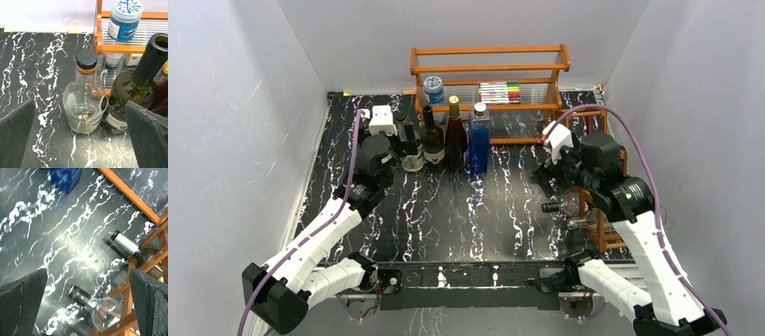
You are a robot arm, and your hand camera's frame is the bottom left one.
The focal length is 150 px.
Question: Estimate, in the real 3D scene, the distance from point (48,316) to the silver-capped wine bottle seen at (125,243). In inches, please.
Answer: 10.3 inches

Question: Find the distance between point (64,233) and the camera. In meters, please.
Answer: 0.403 meters

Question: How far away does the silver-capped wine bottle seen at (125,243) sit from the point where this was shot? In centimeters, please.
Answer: 35.9 centimeters

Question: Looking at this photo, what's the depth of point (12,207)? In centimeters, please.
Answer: 39.1 centimeters

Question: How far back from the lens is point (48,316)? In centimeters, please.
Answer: 38.1 centimeters

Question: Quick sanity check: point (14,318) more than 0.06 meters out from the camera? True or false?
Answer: True

